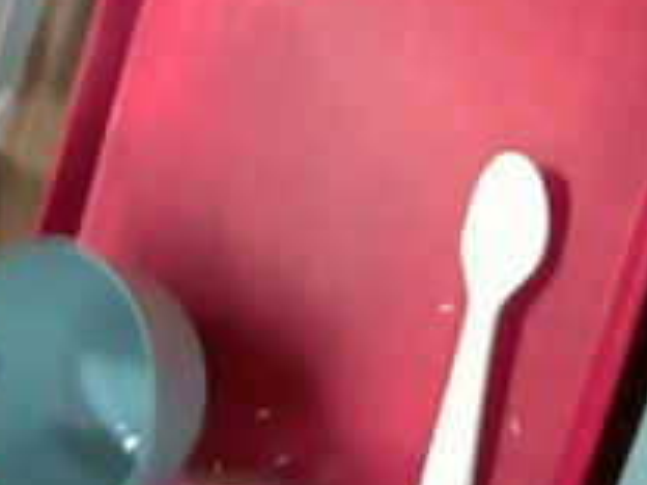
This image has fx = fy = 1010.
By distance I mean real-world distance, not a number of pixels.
1. From pixel 371,309, how far is pixel 17,57? Round it.
25cm
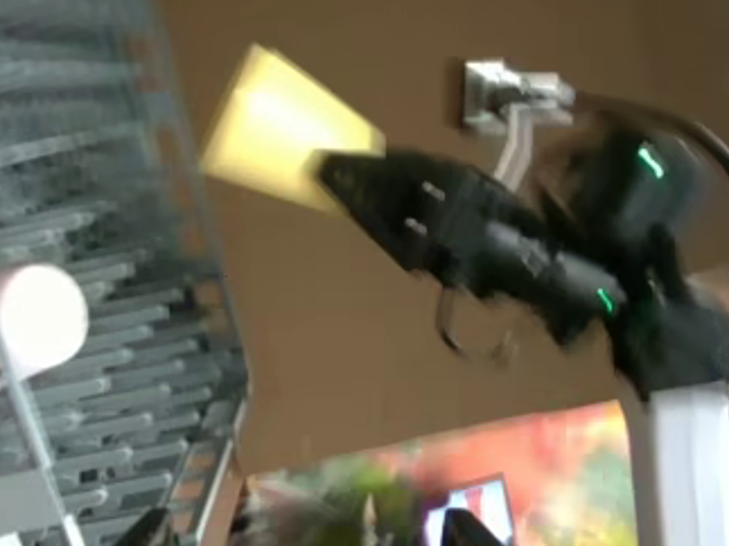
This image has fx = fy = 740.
2. From pixel 253,283, how far is pixel 682,19? Round it.
65cm
